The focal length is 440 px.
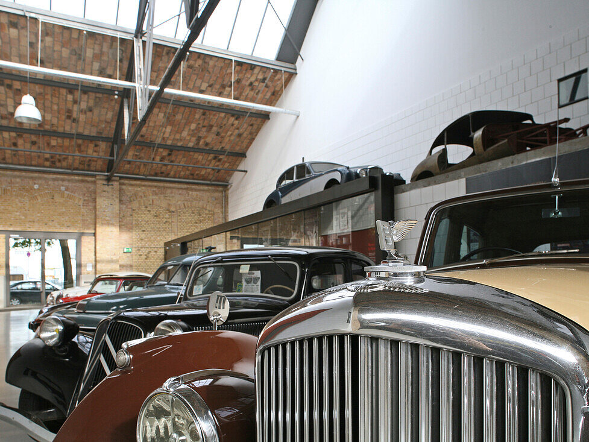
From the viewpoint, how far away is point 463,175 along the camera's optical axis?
232 inches

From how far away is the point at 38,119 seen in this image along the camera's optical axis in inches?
346

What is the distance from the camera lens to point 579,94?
243 inches

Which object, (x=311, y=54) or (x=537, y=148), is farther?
(x=311, y=54)

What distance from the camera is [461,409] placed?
35.5 inches

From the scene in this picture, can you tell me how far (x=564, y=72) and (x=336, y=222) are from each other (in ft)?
13.2

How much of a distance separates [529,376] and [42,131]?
15.9 meters

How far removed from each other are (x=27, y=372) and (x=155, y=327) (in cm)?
85

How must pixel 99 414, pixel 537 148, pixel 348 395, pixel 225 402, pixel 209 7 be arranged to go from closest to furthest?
pixel 348 395 → pixel 225 402 → pixel 99 414 → pixel 537 148 → pixel 209 7

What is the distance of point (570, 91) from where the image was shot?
20.7ft

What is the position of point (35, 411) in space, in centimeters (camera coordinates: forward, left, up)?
(287, 167, -123)

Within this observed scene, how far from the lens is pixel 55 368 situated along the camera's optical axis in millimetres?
2987

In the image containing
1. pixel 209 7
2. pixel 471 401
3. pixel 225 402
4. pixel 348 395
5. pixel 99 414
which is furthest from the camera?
pixel 209 7

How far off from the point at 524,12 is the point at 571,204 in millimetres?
6219

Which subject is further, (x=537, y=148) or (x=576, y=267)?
(x=537, y=148)

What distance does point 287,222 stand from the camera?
9.13 meters

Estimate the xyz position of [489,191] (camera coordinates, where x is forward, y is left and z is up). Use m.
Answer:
(2.22, -0.98, 0.15)

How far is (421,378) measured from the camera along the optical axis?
0.93 m

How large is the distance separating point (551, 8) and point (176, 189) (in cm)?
1440

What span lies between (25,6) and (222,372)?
12487mm

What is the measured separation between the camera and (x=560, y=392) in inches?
32.0

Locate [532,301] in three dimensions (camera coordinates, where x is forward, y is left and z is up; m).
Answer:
(1.03, -0.55, -0.19)

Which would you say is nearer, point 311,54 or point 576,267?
point 576,267
